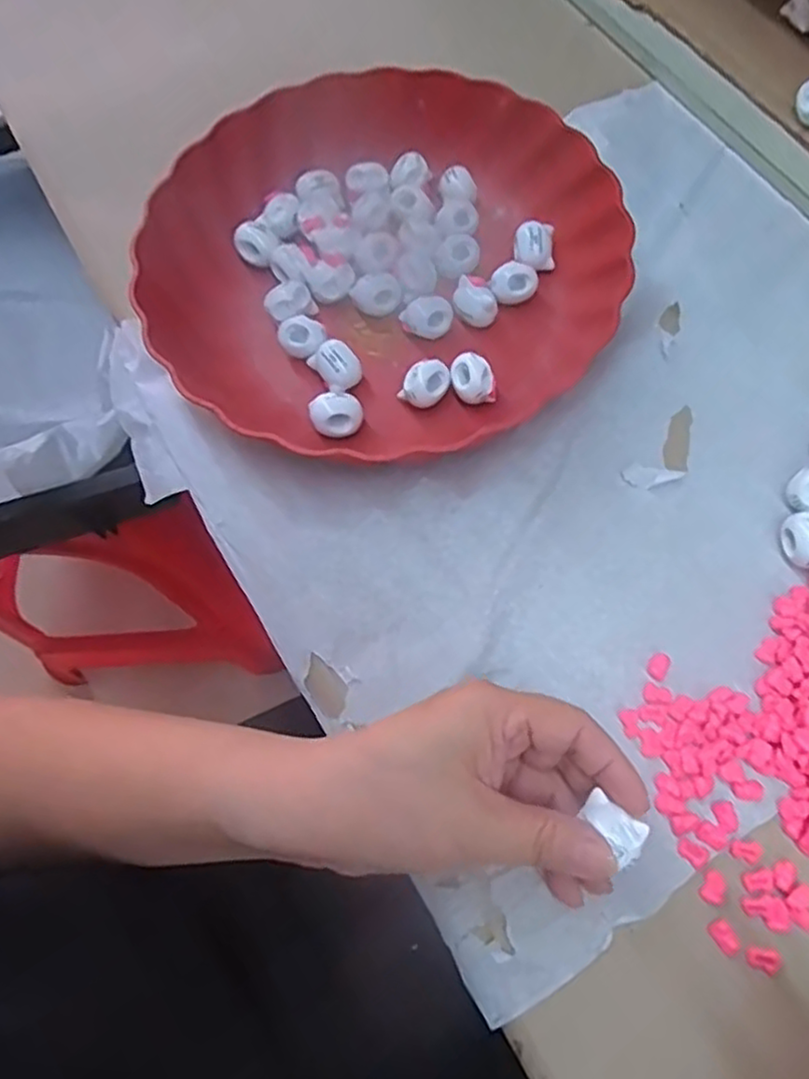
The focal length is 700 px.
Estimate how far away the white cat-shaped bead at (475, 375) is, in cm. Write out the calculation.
Edges: (471, 351), (471, 405)
Actual span ~ 2.8 cm
Apparent span = 405 - 351 = 54 px
Depth = focal length * actual span / apparent span = 700 * 2.8 / 54 = 36.3 cm
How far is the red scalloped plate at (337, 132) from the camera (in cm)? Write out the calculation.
Edges: (133, 269), (635, 269)
Actual span ~ 26.1 cm
Apparent span = 635 - 133 = 502 px
Depth = focal length * actual span / apparent span = 700 * 26.1 / 502 = 36.4 cm
